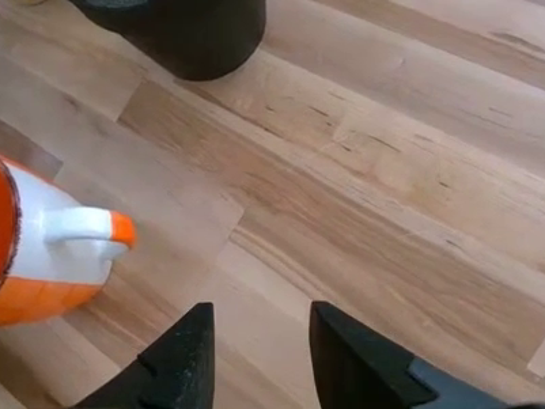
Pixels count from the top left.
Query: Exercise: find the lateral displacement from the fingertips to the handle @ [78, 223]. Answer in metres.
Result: 0.079 m left.
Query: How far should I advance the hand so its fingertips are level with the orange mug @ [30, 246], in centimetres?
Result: 8.9 cm.
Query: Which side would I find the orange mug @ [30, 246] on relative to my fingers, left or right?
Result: Left.
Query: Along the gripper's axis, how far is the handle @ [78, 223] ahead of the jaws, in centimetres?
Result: 10.0 cm.
